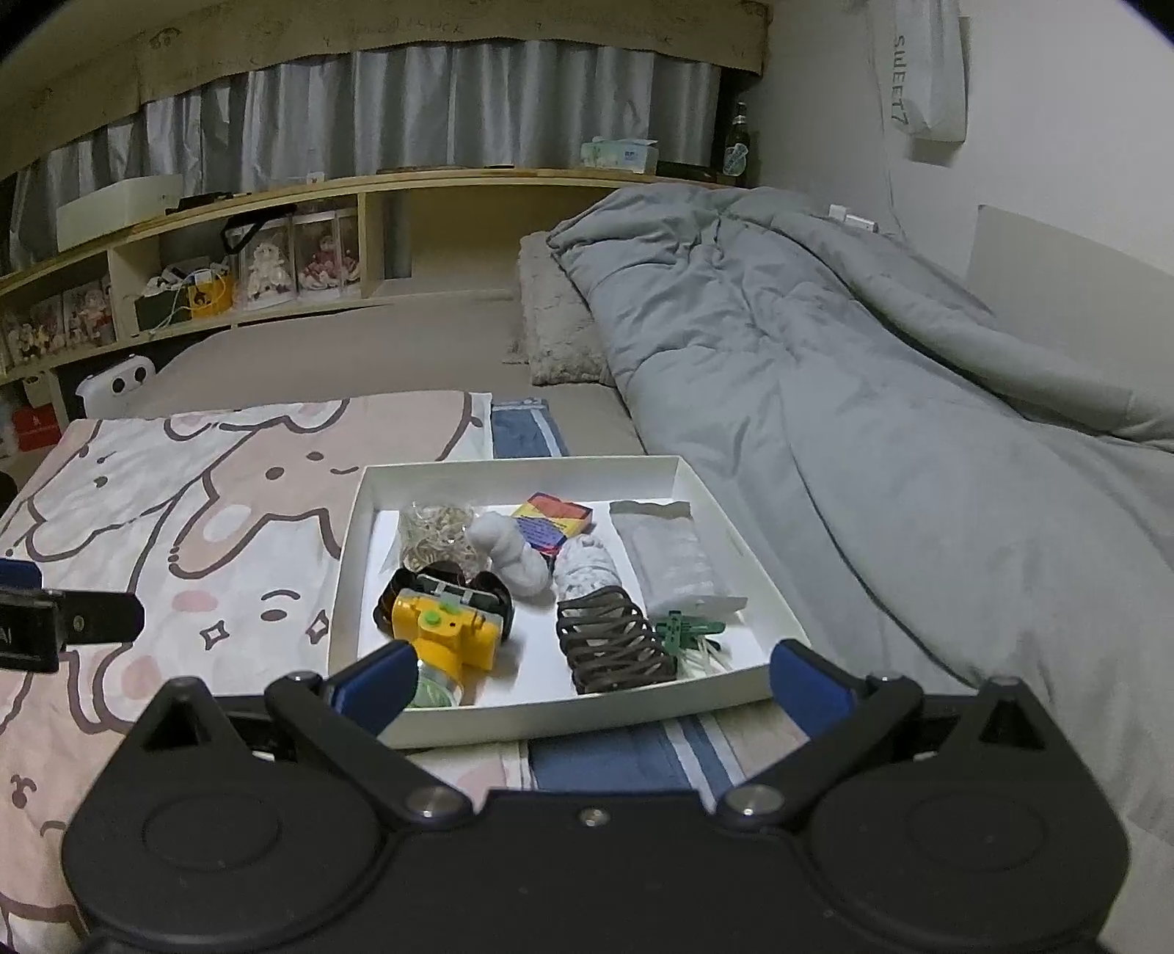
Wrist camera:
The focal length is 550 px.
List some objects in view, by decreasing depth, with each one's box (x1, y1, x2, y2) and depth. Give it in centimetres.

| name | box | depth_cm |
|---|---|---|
| tissue box | [580, 137, 659, 173] | 109.1 |
| white plush toy | [247, 241, 294, 301] | 105.2 |
| fluffy beige pillow | [518, 232, 613, 386] | 83.8 |
| red and yellow packet | [513, 493, 592, 558] | 47.5 |
| clear plastic bag | [610, 501, 747, 620] | 44.3 |
| clear plastic bag | [395, 503, 486, 578] | 42.7 |
| white plush toy | [466, 511, 550, 597] | 40.4 |
| green plastic clip | [652, 611, 726, 656] | 38.2 |
| white tray | [329, 456, 807, 748] | 35.2 |
| dark brown coiled object | [556, 586, 677, 694] | 34.0 |
| gray comforter | [550, 186, 1174, 951] | 32.6 |
| yellow toy camera | [374, 564, 513, 707] | 32.6 |

